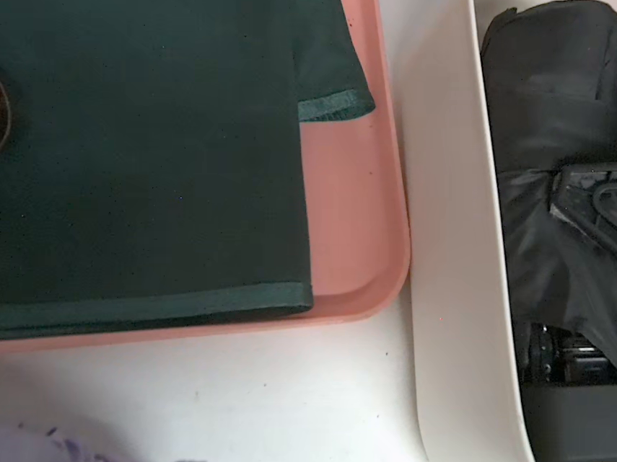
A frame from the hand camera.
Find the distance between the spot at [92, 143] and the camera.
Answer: 19.4 centimetres
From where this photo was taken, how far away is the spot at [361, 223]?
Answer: 23.0 centimetres
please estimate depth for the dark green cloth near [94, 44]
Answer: 20.3 centimetres
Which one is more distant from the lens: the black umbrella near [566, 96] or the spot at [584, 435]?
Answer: the black umbrella near [566, 96]
